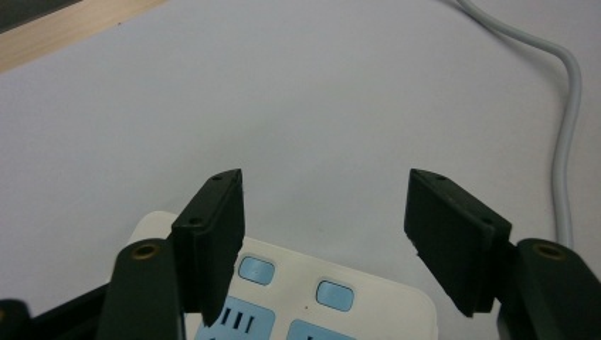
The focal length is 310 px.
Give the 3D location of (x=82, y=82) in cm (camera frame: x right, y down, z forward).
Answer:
(-18.6, -7.5, 26.0)

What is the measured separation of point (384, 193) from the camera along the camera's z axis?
0.689 feet

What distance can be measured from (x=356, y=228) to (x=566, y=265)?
0.140m

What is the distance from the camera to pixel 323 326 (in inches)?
5.82

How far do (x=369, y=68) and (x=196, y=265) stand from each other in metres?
0.235

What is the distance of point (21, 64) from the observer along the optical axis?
0.272 m

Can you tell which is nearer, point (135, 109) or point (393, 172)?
point (393, 172)

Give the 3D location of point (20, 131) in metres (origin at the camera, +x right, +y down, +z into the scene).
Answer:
(-0.220, -0.031, 0.239)

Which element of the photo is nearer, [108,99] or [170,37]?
[108,99]

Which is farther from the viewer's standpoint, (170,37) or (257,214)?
(170,37)

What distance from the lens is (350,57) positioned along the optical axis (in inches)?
10.54

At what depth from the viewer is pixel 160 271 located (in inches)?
2.41

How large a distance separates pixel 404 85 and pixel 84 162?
255 mm

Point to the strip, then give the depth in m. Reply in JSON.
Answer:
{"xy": [312, 291], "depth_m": 0.155}

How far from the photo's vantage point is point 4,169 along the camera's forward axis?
8.83 inches

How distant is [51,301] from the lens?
18.3cm

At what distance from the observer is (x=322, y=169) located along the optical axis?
0.218 metres

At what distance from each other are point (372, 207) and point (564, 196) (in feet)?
0.430
